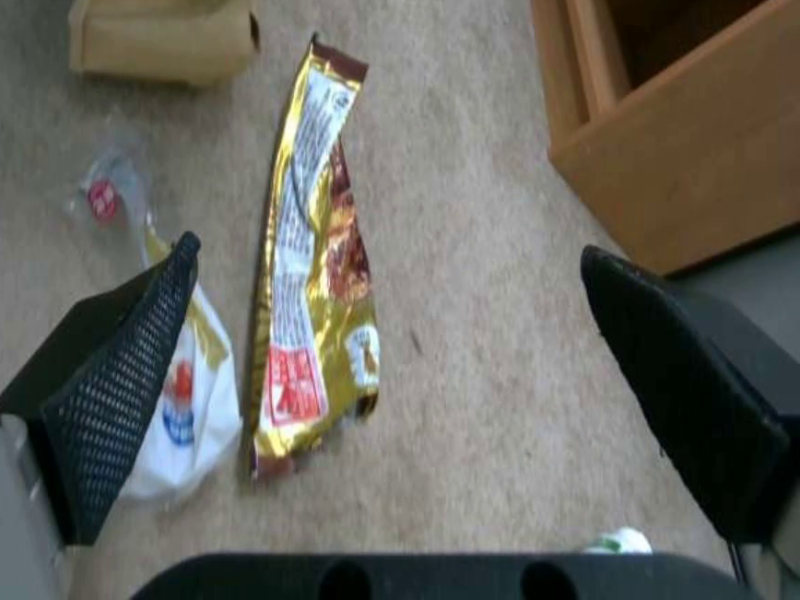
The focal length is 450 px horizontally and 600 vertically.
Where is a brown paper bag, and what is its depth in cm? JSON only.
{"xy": [160, 9], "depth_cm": 21.1}
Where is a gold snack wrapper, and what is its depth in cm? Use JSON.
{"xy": [316, 258], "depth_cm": 27.3}
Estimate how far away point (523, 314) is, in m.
0.430
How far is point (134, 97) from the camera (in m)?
0.231
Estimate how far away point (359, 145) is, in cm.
34.2
